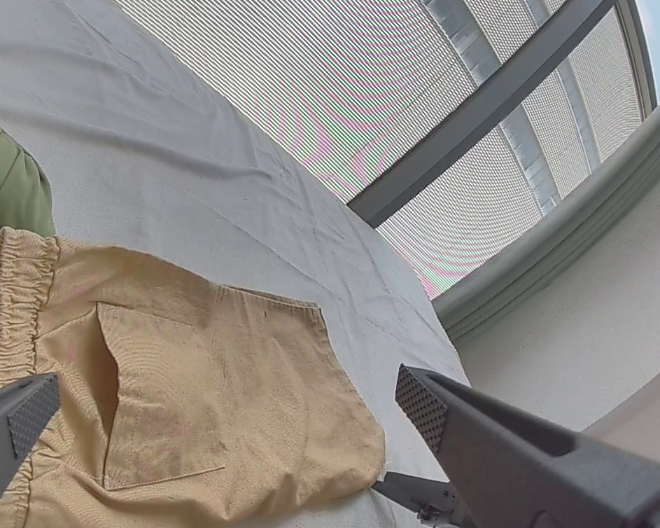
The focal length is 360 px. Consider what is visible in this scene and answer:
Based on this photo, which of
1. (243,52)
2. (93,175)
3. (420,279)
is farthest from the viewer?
(420,279)

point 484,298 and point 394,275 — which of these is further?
point 484,298

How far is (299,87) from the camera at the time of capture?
1.178 m

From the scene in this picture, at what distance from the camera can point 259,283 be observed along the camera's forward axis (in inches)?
20.11

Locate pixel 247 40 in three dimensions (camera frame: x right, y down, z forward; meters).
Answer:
(-0.237, -0.723, 1.012)

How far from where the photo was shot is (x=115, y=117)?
16.53 inches

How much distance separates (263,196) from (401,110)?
0.898m

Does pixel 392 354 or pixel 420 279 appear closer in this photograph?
pixel 392 354

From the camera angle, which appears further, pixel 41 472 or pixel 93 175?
pixel 93 175

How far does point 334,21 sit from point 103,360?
1.237m

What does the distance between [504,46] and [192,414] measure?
1.682 m

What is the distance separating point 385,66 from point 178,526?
4.552ft

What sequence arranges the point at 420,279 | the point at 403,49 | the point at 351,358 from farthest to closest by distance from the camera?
the point at 420,279
the point at 403,49
the point at 351,358

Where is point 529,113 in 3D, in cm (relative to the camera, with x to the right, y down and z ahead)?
(88.5, -59.2, 144.0)

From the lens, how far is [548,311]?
1951 mm

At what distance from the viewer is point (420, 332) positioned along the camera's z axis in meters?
1.123

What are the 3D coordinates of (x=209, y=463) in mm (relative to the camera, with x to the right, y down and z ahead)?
(-82, 155, 254)

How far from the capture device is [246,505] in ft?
0.811

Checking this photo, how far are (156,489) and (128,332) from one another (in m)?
0.105

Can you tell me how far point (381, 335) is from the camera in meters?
0.811

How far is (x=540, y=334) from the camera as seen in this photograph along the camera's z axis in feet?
6.330

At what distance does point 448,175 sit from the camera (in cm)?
152.8

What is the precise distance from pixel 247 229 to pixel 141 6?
87.8 centimetres
